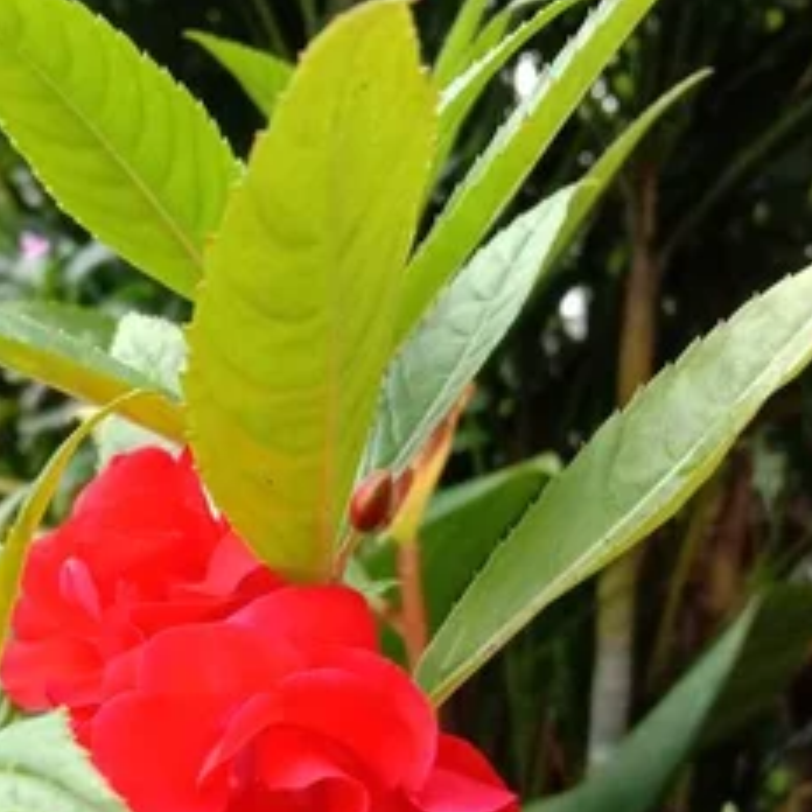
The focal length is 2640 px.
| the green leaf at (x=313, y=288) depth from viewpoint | 13.3 inches. |
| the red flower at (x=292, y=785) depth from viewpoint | 13.6 inches. |
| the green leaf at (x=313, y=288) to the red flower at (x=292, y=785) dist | 2.5 inches. |
